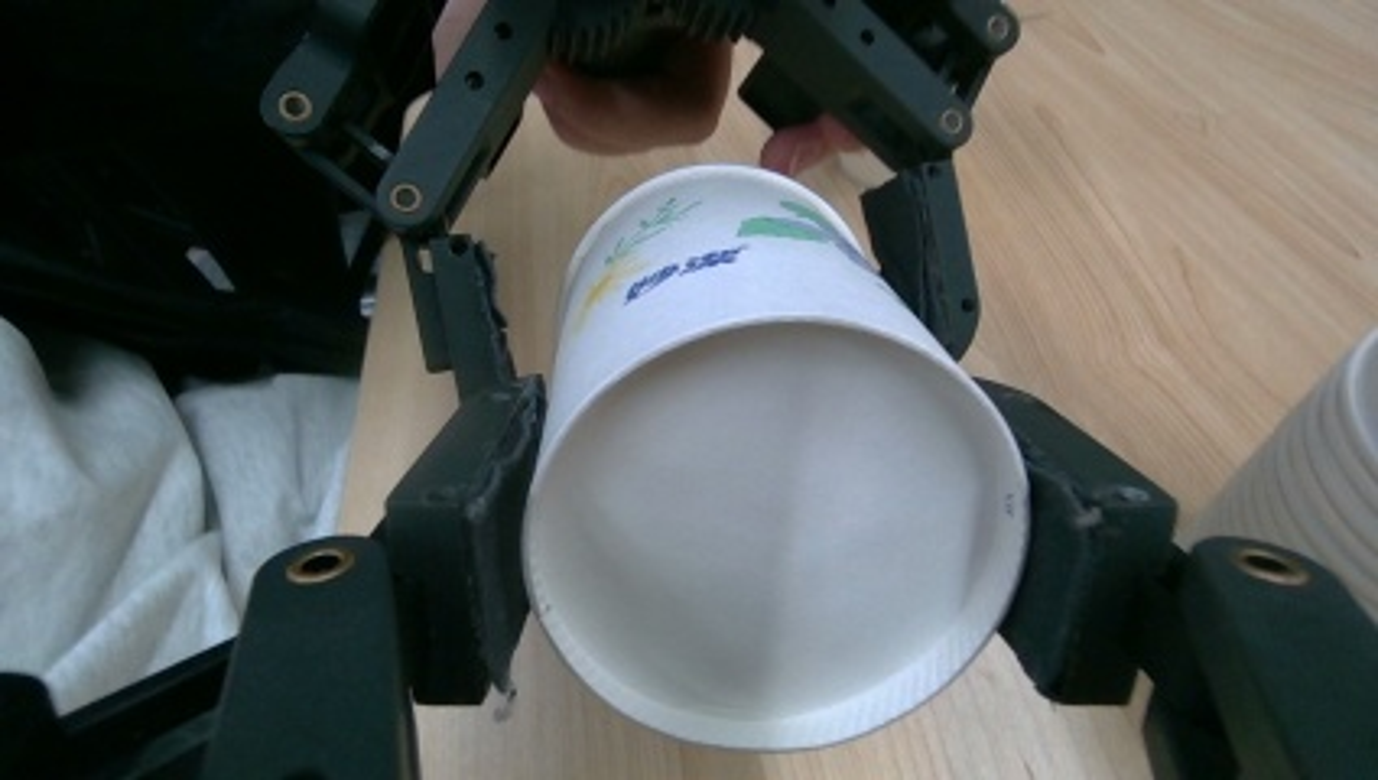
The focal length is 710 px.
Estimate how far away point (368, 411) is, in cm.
29.9
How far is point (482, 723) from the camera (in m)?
0.21
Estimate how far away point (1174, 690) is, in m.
0.07
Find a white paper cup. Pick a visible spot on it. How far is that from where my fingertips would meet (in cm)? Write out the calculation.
Where the fingertips would meet: at (743, 430), depth: about 11.2 cm
White paper cup: at (778, 511), depth: about 7.8 cm
Forward = object depth - fingertip depth = 7.8 - 11.2 = -3.4 cm
Right of the fingertips: about 0.1 cm
Down from the fingertips: about 0.7 cm
Distance = sqrt(forward^2 + right^2 + down^2) = sqrt((-3.4)^2 + 0.1^2 + 0.7^2) = 3.5 cm
